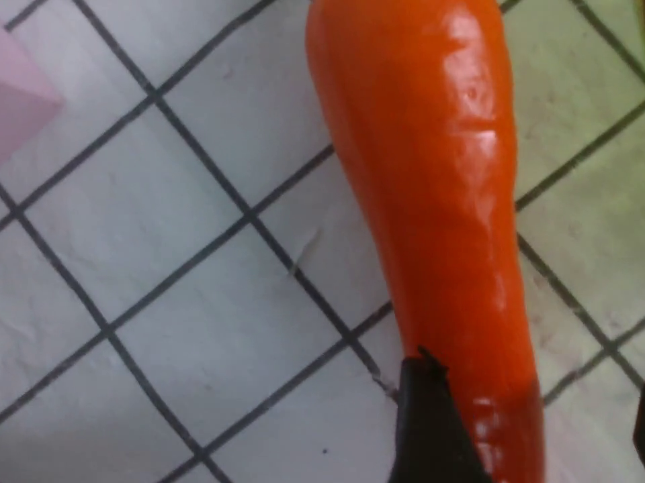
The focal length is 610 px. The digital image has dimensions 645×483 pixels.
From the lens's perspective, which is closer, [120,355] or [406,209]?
[406,209]

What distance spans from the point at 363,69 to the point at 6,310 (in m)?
0.118

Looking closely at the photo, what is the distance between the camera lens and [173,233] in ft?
0.530

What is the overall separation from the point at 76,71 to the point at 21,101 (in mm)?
20

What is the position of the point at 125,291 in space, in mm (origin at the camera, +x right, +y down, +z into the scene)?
(-53, 14, 163)

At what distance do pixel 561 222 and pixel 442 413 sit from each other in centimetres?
7.8

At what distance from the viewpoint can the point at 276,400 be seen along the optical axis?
158mm

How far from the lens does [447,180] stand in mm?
120

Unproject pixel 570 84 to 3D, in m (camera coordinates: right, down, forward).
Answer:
(0.062, -0.039, 0.154)

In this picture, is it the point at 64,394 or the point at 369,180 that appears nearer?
the point at 369,180

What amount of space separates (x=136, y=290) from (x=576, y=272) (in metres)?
0.113

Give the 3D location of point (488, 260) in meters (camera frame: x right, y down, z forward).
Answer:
(0.033, 0.004, 0.122)

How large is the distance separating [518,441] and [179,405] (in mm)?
85

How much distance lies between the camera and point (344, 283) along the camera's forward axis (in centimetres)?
15.7

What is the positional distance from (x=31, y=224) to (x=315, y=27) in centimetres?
9.7

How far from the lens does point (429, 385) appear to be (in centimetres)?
10.2

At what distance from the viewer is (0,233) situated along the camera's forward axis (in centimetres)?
16.7

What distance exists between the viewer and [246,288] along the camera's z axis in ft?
0.522

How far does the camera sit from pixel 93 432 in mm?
162

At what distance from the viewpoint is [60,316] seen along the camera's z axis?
16.4cm

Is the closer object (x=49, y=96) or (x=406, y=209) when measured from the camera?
(x=406, y=209)
